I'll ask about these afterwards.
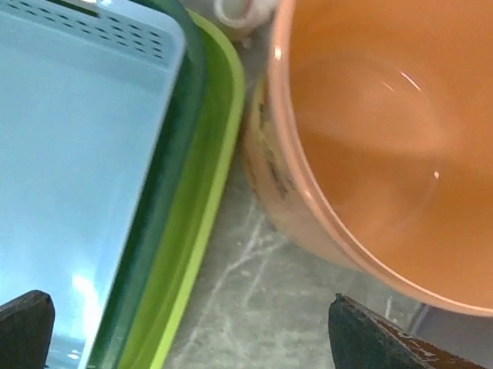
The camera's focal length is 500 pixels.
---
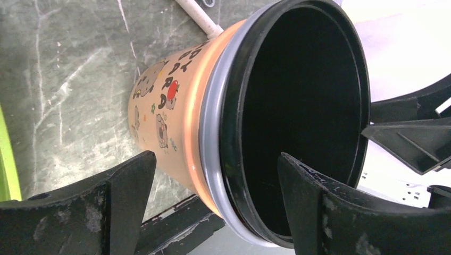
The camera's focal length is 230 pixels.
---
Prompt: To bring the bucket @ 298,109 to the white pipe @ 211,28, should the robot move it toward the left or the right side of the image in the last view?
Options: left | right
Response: left

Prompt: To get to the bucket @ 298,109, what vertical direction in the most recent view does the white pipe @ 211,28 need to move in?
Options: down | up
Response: down

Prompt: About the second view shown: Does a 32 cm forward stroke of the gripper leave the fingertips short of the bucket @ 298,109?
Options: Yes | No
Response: No

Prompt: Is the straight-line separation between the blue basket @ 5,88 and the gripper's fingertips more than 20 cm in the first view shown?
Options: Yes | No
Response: Yes

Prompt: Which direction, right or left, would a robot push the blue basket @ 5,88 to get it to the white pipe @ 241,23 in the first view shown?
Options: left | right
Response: right

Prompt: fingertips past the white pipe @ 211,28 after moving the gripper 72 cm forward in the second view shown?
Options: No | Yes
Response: Yes

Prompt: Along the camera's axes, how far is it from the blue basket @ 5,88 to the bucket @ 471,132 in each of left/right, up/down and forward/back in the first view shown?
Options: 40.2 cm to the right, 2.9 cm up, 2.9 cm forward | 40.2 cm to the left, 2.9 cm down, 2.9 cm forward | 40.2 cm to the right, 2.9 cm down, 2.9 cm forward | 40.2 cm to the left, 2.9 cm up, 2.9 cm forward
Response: 40.2 cm to the right, 2.9 cm down, 2.9 cm forward

